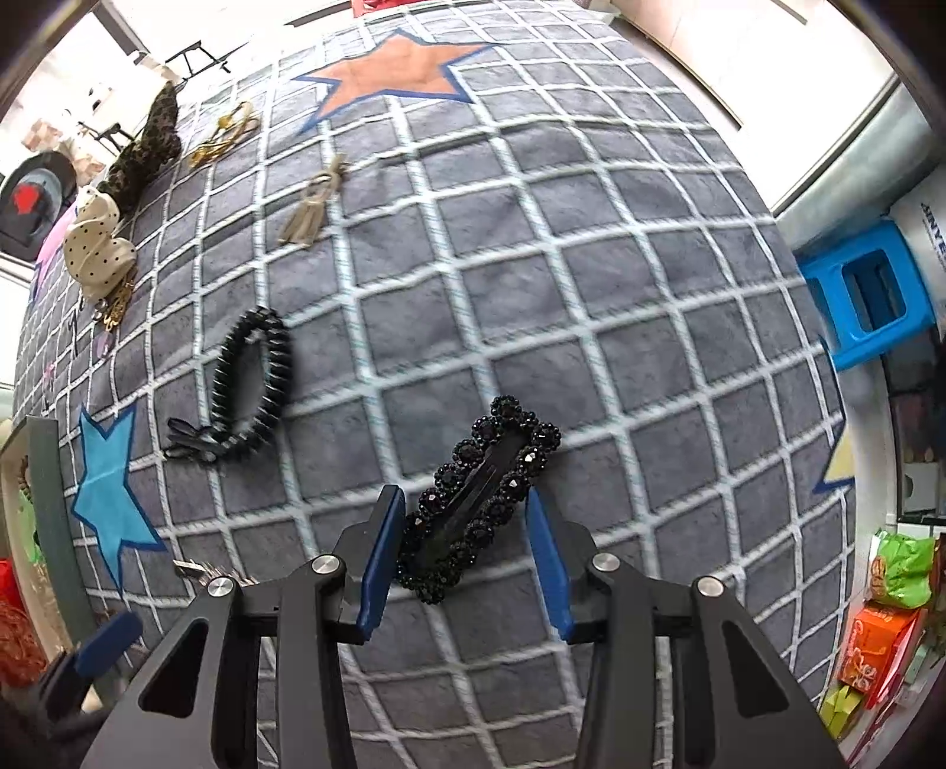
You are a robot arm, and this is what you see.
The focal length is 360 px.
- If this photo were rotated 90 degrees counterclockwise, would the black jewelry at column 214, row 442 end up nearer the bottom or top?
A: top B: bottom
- B
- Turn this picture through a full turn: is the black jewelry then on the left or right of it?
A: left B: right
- A
